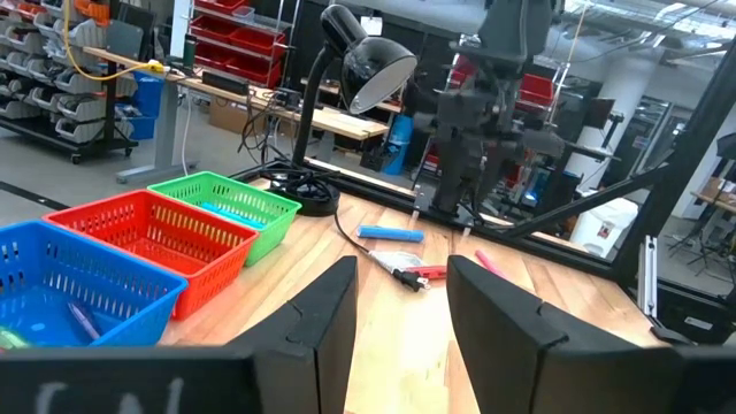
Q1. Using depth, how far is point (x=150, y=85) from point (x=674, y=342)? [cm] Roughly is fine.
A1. 372 centimetres

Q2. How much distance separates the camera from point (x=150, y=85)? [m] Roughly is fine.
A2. 3.15 metres

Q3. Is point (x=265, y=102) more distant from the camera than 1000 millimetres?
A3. Yes

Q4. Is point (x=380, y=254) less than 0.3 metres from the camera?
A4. No

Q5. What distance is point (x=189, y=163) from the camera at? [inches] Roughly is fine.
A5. 119 inches

